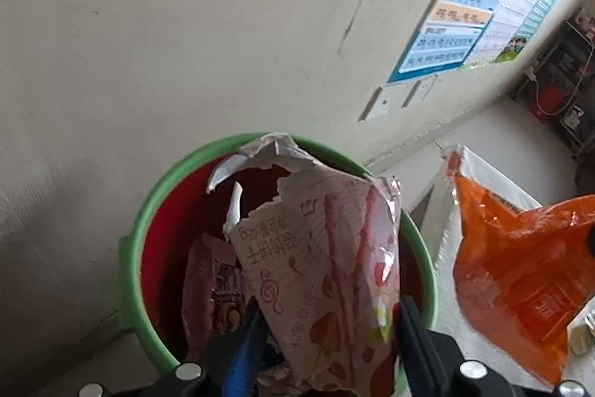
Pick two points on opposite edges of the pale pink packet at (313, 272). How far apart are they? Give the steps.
True span: about 4.9 cm
Opposite edges: (257, 297), (397, 237)
Apparent span = sqrt((397 - 257)^2 + (297 - 237)^2) = 152 px
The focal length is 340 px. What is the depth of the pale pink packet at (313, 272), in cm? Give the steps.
Distance from the camera = focal length * true span / apparent span = 340 * 4.9 / 152 = 11.0 cm
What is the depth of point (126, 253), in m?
0.208
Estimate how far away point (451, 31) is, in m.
0.630
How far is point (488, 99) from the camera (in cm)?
162.9
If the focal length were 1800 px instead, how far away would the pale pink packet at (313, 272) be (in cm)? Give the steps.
Distance from the camera = focal length * true span / apparent span = 1800 * 4.9 / 152 = 58.0 cm
